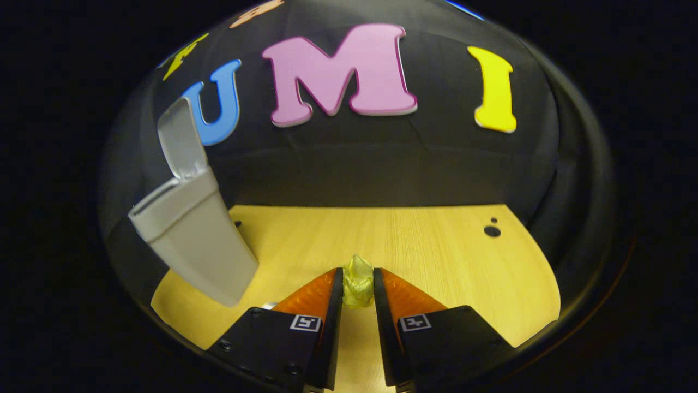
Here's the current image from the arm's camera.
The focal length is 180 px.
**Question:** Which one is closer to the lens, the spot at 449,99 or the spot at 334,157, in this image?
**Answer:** spot at 449,99

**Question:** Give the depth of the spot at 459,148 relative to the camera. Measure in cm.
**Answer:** 36.3

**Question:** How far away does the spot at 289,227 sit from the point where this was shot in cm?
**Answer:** 51.3

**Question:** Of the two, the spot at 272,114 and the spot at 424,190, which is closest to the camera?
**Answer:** spot at 272,114

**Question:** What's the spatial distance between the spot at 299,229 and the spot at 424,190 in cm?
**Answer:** 38.9

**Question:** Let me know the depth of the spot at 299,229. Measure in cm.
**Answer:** 50.0

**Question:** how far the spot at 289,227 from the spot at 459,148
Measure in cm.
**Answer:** 55.0

